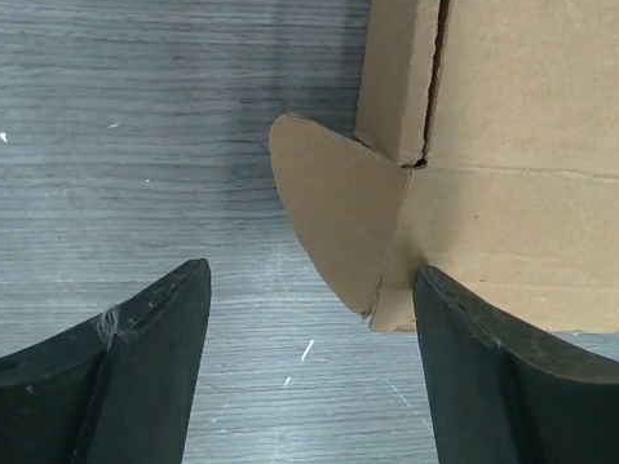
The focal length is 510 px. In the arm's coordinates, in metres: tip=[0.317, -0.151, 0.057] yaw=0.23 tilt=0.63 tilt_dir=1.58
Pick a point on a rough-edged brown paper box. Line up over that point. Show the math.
Rough-edged brown paper box: at (539, 157)
Where the gripper would land: (297, 244)
Gap right in the image ≈ 0.059 m
Gap up in the image ≈ 0.036 m
Image right, in the arm's axes = (cos(yaw), sin(yaw)) = (cos(0.23), sin(0.23)) = (0.974, 0.228)
Image up, in the arm's axes = (-sin(yaw), cos(yaw)) = (-0.228, 0.974)
Move = gap right × image right + gap up × image up = 0.059 × (0.974, 0.228) + 0.036 × (-0.228, 0.974) = (0.049, 0.049) m
New position = tip + move = (0.317, -0.151) + (0.049, 0.049) = (0.366, -0.102) m
Length of the move = √(0.049² + 0.049²) = 0.069 m
Already lined up (within 0.02 m)? 0.069 ≥ 0.02, so no
